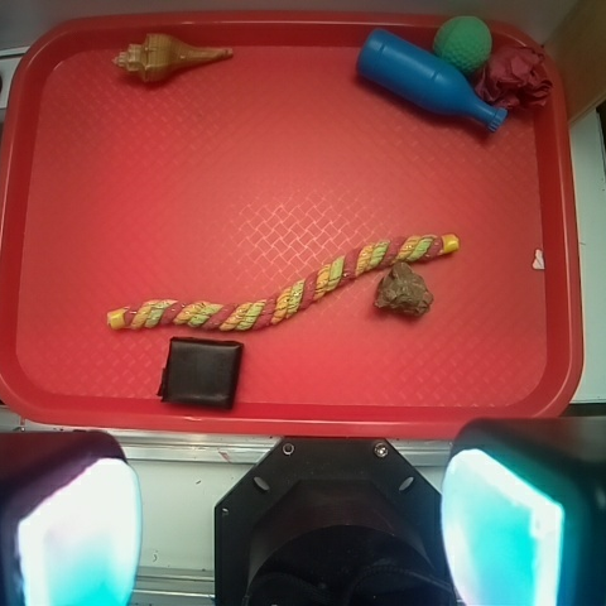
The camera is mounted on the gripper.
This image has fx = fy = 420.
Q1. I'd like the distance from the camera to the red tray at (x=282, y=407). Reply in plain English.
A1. The estimated depth of the red tray at (x=282, y=407) from the camera is 29 cm.

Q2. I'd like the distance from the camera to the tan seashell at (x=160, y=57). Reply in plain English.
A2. The estimated depth of the tan seashell at (x=160, y=57) from the camera is 30 cm.

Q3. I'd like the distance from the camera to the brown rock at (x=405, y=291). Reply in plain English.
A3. The estimated depth of the brown rock at (x=405, y=291) from the camera is 27 cm.

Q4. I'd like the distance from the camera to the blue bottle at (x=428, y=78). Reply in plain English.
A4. The estimated depth of the blue bottle at (x=428, y=78) from the camera is 28 cm.

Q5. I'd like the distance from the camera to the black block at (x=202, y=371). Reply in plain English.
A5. The estimated depth of the black block at (x=202, y=371) from the camera is 27 cm.

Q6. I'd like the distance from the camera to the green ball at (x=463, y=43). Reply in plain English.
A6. The estimated depth of the green ball at (x=463, y=43) from the camera is 28 cm.

